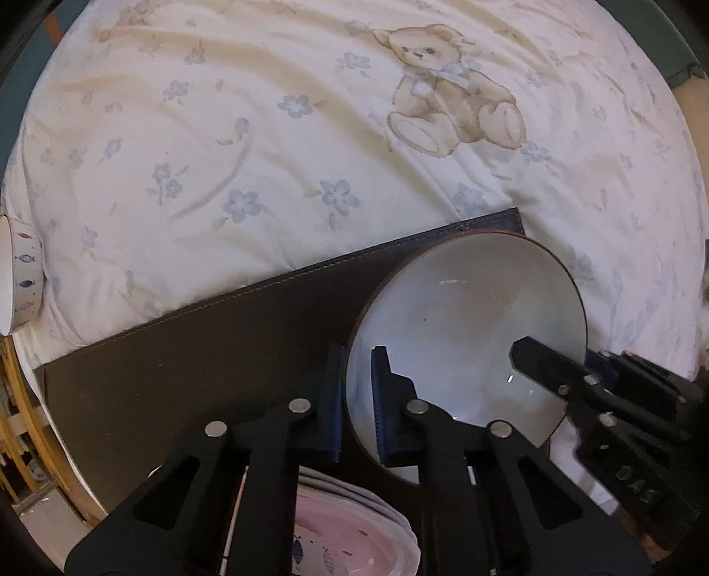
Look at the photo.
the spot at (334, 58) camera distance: 6 in
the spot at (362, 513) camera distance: 4 in
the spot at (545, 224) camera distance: 6 in
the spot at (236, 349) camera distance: 6 in
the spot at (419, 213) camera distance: 6 in
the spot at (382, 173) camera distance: 6 in
